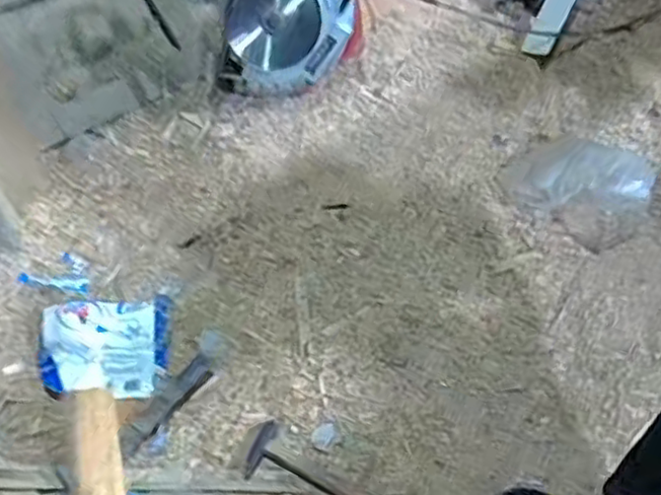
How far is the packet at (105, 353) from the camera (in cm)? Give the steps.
Edge pixels: (39, 347), (168, 347)
True size ≈ 16.6 cm
Size in pixels = 168 - 39 = 129 px
Focal length ≈ 700 px
Depth = focal length × true size / size in pixels = 700 × 16.6 / 129 = 90.1 cm
